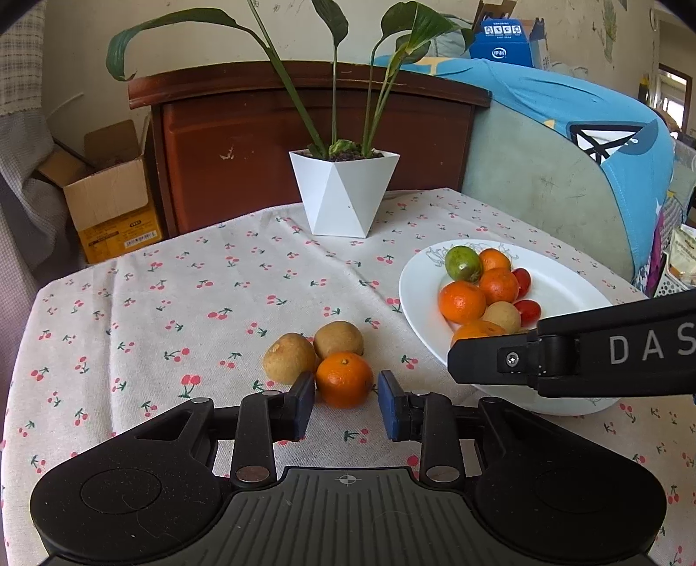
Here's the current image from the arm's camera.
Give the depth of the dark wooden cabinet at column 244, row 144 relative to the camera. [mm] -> 294
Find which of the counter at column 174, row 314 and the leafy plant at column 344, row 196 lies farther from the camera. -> leafy plant
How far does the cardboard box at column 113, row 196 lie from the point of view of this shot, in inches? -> 13.1
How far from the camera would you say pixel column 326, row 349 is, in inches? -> 6.8
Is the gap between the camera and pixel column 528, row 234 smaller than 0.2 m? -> no
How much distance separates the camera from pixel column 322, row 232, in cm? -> 33.0
